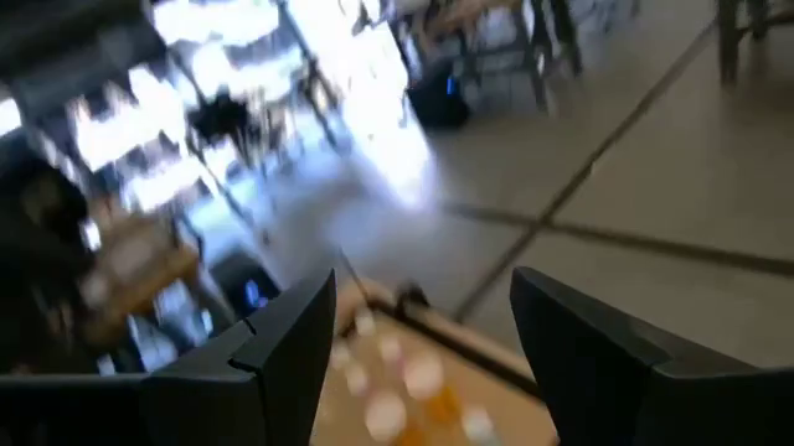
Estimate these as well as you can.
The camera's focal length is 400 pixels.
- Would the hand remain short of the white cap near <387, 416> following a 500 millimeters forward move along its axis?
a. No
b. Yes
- a
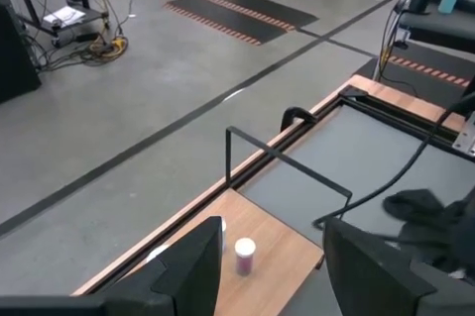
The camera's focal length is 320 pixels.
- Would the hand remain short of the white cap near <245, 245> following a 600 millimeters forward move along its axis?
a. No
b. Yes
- a
